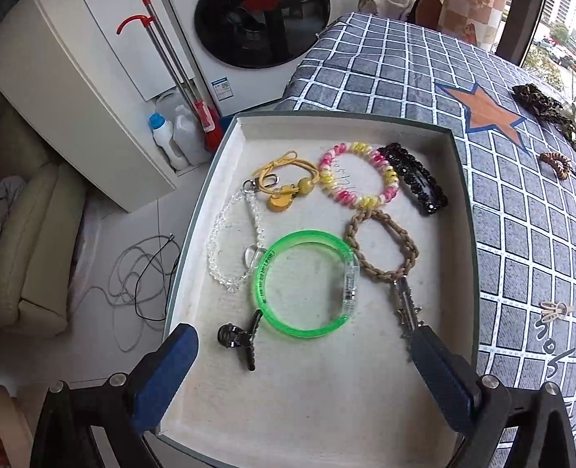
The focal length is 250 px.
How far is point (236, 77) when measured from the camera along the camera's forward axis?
0.908 meters

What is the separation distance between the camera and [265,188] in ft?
0.703

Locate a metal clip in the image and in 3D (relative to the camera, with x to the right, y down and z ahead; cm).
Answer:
(407, 305), at (8.4, 5.0, 16.0)

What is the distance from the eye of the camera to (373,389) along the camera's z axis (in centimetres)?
14.7

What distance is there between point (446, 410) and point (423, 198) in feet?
0.566

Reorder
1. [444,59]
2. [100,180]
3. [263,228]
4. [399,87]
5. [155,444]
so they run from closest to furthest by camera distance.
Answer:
[263,228] → [399,87] → [444,59] → [155,444] → [100,180]

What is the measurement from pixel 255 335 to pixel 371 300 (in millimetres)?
89

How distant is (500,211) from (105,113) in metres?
0.937

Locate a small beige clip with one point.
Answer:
(553,312)

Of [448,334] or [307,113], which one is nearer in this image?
[448,334]

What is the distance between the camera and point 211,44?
73.3 cm

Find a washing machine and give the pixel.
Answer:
(259, 17)

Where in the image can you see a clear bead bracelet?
[234,239]

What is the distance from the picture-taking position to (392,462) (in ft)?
0.390

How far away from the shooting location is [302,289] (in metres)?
0.185

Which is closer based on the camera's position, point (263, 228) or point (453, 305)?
point (453, 305)

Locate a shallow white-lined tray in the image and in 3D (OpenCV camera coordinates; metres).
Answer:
(341,417), at (0.037, 0.129, 0.143)

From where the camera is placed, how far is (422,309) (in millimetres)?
164

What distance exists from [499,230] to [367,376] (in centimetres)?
18.1

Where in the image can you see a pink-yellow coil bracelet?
(358, 174)

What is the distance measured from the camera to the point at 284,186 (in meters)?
0.218

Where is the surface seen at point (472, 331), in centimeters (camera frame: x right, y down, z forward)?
(12.2, 6.2, 12.7)

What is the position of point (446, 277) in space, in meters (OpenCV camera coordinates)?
(0.124, 0.033, 0.170)
